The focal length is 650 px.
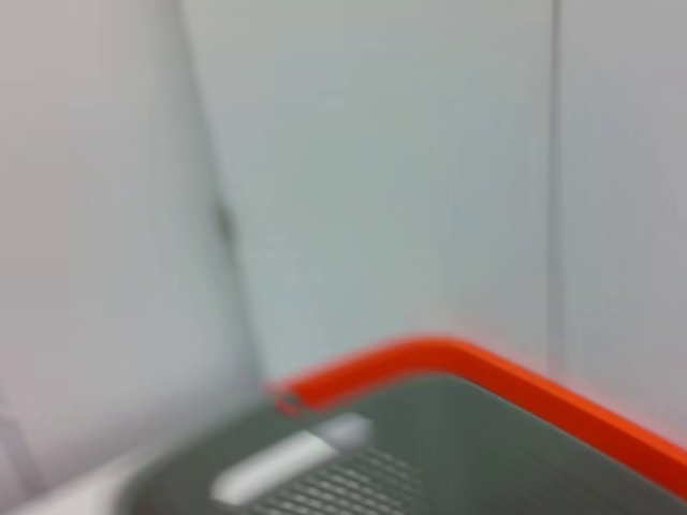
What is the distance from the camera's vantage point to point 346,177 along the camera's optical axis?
487mm

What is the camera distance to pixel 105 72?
579mm

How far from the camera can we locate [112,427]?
0.689 m

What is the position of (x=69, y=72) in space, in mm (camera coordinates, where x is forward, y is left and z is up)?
(564, 241, 162)

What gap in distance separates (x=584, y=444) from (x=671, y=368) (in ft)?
0.240

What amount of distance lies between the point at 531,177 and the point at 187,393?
0.503 metres

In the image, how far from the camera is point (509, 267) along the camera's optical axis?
388 millimetres

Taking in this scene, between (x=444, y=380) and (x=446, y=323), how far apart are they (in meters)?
0.039

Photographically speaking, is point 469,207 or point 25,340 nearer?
point 469,207

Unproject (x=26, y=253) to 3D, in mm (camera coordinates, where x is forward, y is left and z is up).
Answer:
(595, 293, 6)

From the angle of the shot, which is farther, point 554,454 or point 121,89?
point 121,89

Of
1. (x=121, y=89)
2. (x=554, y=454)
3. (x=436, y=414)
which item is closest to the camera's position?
(x=554, y=454)

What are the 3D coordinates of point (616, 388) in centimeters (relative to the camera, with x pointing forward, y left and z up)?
(35.8, -14.5, -7.0)

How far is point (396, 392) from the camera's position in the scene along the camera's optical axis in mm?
448

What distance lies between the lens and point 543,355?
392 millimetres

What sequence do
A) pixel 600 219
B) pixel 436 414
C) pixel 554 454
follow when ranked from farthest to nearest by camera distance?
pixel 436 414, pixel 554 454, pixel 600 219

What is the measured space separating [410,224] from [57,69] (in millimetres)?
341

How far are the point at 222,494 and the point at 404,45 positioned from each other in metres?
0.293

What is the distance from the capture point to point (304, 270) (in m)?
0.591

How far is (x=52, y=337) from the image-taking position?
0.630 metres

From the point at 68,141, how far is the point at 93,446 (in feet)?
1.045

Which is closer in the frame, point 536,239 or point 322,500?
point 536,239

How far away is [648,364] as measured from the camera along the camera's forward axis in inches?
13.26
